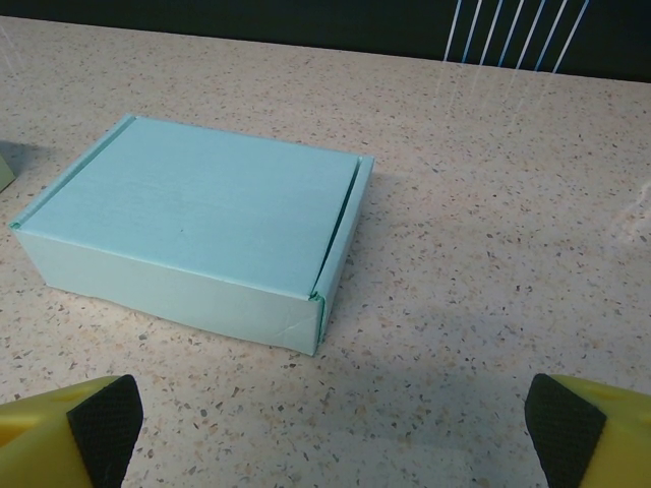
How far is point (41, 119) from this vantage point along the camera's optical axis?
31.2 cm

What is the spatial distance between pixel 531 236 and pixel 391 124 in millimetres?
142

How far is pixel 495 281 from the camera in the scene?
22.3cm

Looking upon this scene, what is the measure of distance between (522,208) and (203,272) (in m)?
0.208

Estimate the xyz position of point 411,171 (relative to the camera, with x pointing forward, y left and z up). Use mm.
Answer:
(285, -60, 55)

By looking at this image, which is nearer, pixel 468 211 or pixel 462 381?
pixel 462 381

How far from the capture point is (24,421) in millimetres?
69

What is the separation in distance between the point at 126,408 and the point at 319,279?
0.303 ft

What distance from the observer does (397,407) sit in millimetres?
175

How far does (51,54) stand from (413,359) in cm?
44.0

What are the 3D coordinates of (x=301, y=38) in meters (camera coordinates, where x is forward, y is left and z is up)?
(0.414, 0.027, 0.220)

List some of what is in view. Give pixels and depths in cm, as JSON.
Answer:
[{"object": "blue box", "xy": [193, 229], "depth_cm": 18.3}]

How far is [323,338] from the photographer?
0.644 feet

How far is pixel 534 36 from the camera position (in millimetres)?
381

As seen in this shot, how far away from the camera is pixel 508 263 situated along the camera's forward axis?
231 mm

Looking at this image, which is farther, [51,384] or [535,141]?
[535,141]

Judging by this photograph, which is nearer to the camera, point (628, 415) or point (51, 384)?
point (628, 415)

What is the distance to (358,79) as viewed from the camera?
14.63 inches
